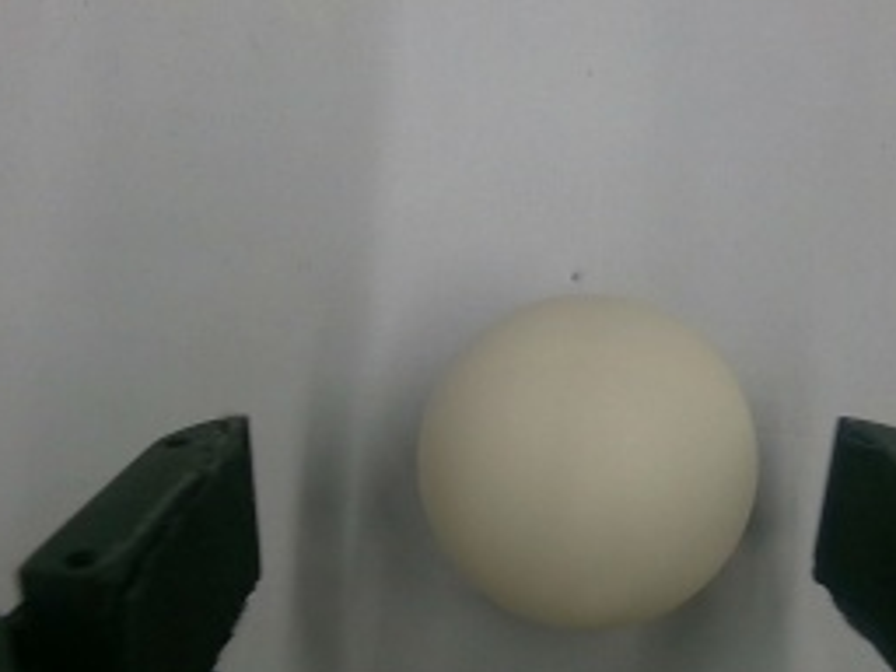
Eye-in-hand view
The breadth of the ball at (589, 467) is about 3.9 centimetres.
